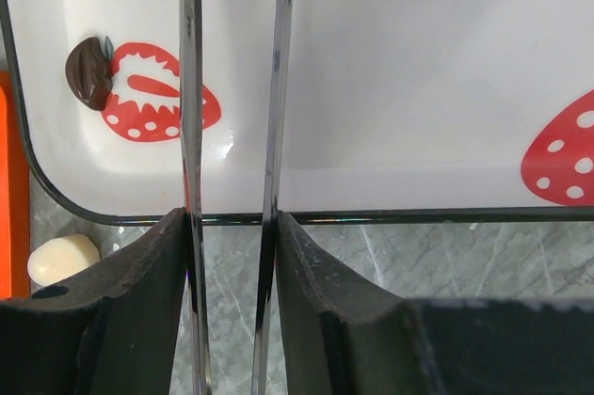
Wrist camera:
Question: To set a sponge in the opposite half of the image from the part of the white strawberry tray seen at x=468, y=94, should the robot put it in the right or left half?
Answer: left

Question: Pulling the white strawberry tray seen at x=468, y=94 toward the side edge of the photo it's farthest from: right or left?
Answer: left

